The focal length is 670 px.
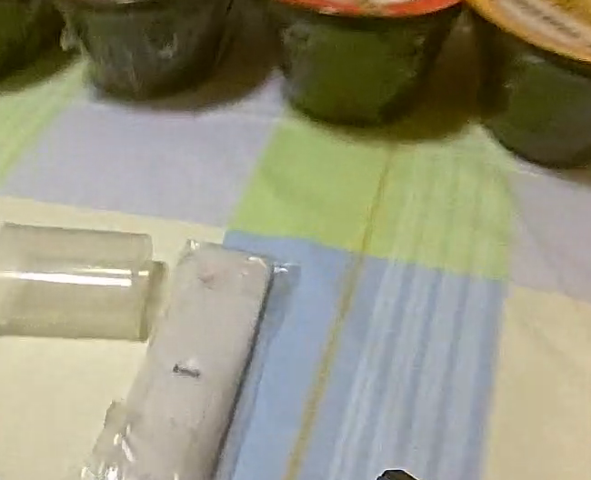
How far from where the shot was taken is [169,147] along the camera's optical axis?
403mm

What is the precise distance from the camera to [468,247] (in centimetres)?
35.0

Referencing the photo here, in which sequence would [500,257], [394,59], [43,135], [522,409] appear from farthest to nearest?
1. [43,135]
2. [394,59]
3. [500,257]
4. [522,409]

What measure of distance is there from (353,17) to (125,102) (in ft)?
0.561

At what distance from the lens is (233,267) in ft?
1.044

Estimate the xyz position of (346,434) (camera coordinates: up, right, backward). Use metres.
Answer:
(-0.077, 0.022, -0.269)

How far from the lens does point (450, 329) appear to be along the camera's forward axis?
31.1cm

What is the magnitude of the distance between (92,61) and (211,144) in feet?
0.329

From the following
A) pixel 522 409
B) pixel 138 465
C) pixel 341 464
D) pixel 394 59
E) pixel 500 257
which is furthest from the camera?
pixel 394 59

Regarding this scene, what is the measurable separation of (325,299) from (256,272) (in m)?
0.034

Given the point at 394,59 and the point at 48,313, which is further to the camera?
the point at 394,59

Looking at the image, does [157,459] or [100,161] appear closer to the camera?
[157,459]

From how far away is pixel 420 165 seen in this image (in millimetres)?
398

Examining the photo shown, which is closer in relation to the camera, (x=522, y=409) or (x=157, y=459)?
(x=157, y=459)

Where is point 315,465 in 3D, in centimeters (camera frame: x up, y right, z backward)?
(-8.7, 0.9, -25.8)

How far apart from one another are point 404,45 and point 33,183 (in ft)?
0.740

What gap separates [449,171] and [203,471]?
0.234m

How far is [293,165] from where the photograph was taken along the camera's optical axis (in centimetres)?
39.3

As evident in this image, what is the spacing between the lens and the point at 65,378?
28.2 cm

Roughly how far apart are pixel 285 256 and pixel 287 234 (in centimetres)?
1.6

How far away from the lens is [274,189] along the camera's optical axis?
37.7cm

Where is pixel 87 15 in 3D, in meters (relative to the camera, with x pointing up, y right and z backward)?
(0.135, -0.117, -0.376)

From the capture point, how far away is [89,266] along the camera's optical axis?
29.6cm
